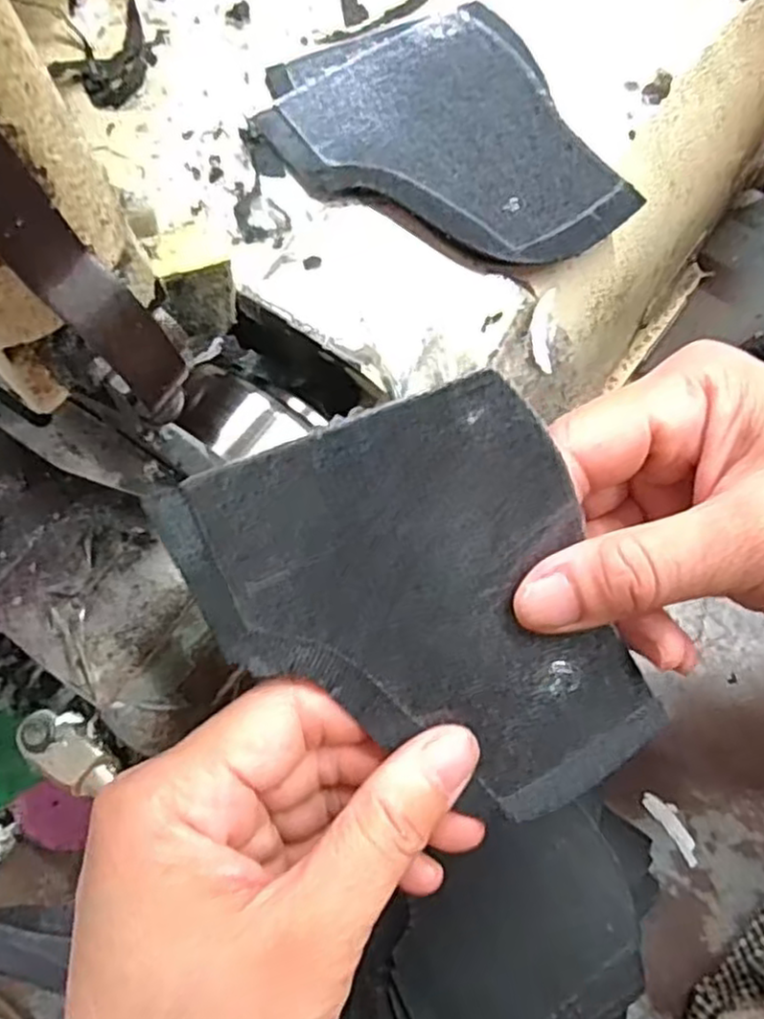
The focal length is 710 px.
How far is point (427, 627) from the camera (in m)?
0.17
